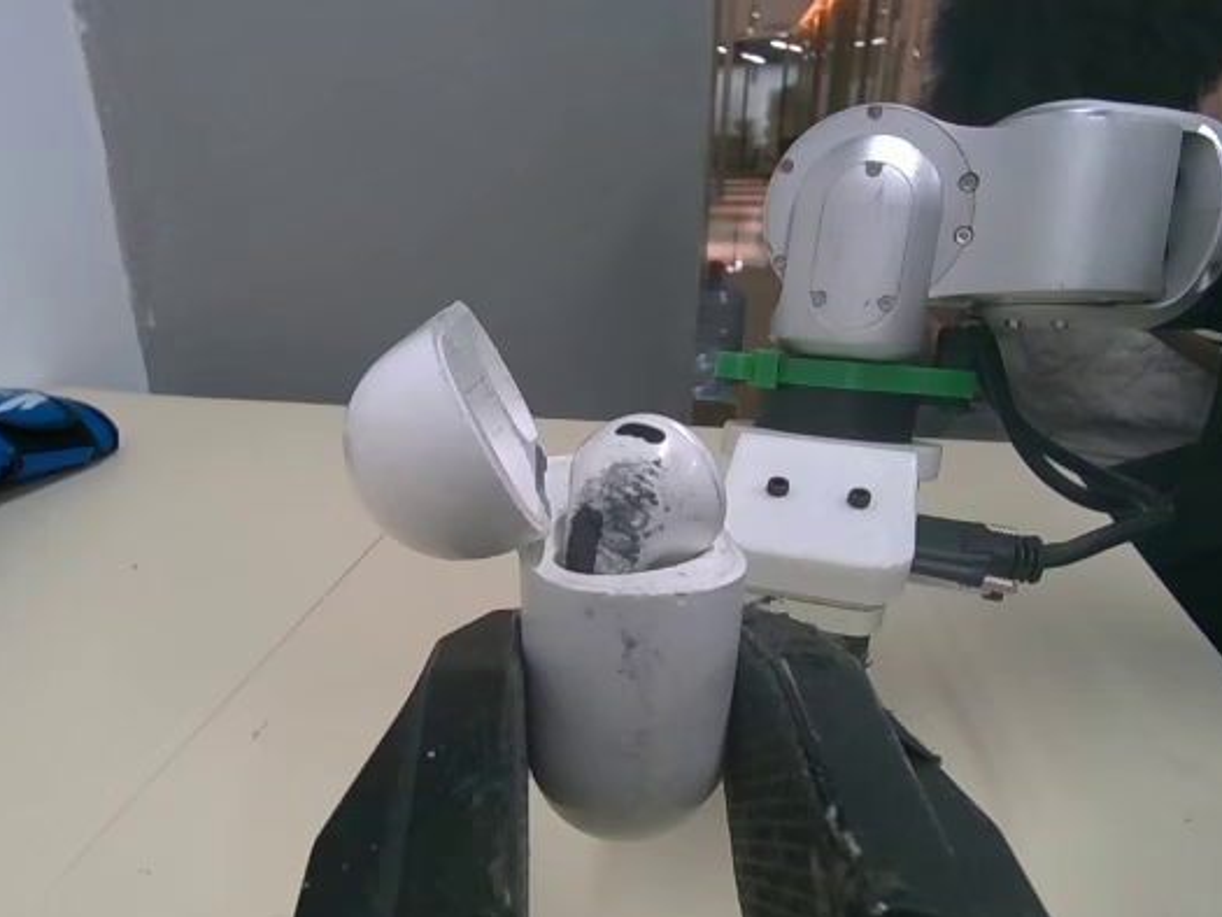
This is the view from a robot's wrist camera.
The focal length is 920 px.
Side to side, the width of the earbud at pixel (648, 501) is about 0.014 metres.
